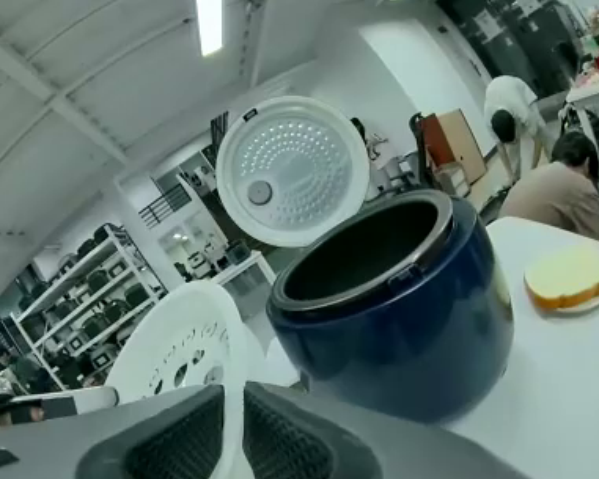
Q1. what's the real distance the surface at 302,181 to the surface at 238,101
Reply in plain English.
A1. Around 11.2 ft, point to point.

Q2. Estimate how far from the lens the surface at 370,98 is. Reply in plain English.
A2. Close to 10.5 ft.

Q3. Now determine: the surface at 238,101 or the surface at 242,54, which is farther from the camera? Reply in plain English.
A3. The surface at 238,101 lies farther out.

Q4. does the surface at 389,340 sit closer to the lens than the surface at 57,165 does
A4. yes

Q5. Please identify which of the surface at 302,181 and the surface at 434,176 is nearest the camera. Reply in plain English.
A5. Should be the surface at 302,181.

Q6. The surface at 389,340 and the surface at 242,54: distance? Reply in plain English.
A6. It comes to 11.4 ft.

